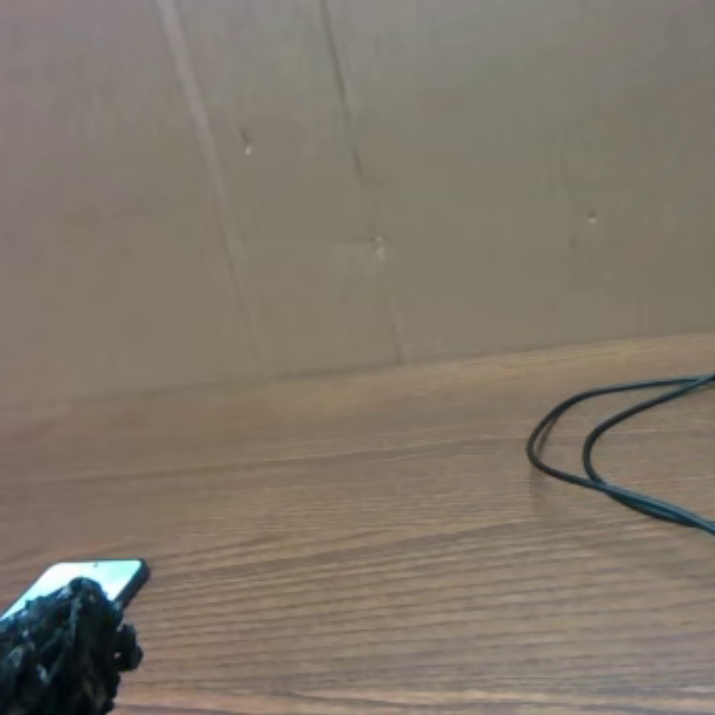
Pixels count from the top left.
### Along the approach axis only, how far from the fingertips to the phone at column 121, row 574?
~25.3 cm

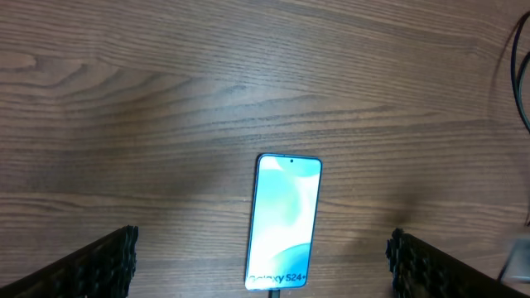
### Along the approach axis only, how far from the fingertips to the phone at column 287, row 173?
~18.5 cm

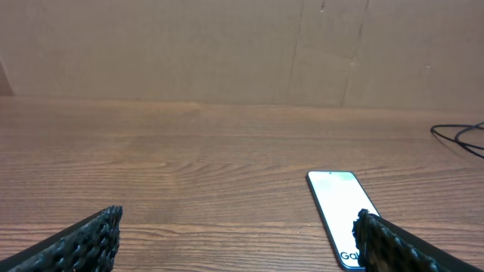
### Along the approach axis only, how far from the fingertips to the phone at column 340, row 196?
~19.7 cm

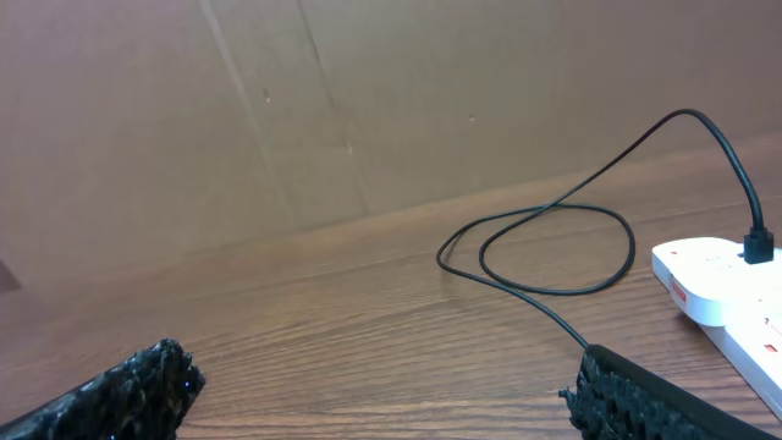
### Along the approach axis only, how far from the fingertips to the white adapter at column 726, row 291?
~13.8 cm

